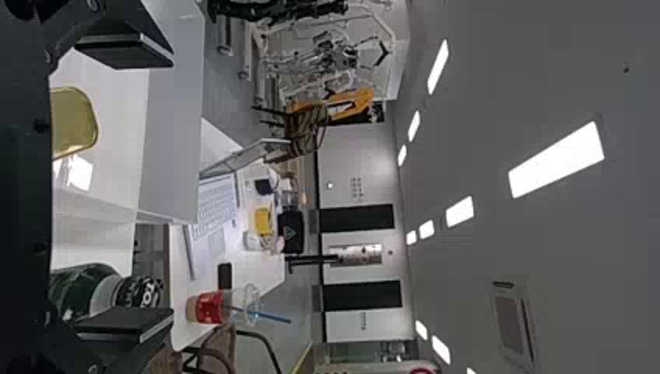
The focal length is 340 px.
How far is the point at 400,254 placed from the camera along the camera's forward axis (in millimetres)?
8308

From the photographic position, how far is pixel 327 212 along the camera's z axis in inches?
330.72

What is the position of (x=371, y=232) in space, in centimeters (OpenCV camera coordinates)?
(90.3, 116.7, 835.5)

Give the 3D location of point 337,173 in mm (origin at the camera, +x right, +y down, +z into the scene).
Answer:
(60, -302, 8574)

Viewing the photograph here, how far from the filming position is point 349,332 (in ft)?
25.866

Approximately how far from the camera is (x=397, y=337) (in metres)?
7.933

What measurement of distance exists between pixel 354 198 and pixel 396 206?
1.069 m

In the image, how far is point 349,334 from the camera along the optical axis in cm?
787.2

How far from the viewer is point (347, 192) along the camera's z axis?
851.1 cm

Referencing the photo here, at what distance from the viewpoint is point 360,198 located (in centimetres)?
848.7

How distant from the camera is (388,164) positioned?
341.61 inches

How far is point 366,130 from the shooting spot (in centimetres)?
879.1

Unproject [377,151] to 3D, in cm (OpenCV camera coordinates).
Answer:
(110.5, -87.1, 874.1)
